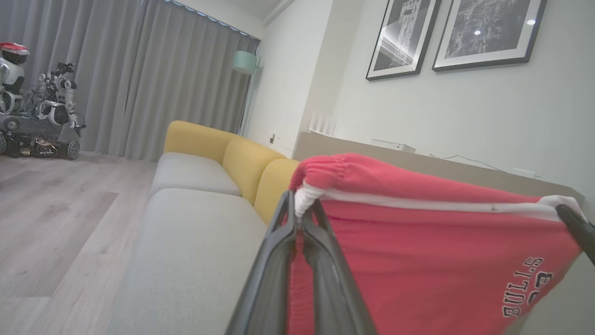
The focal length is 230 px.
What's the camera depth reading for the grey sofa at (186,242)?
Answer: 2.6 feet
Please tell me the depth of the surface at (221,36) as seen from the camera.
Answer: 10.4 feet
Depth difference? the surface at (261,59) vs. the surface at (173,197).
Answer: 6.5 feet
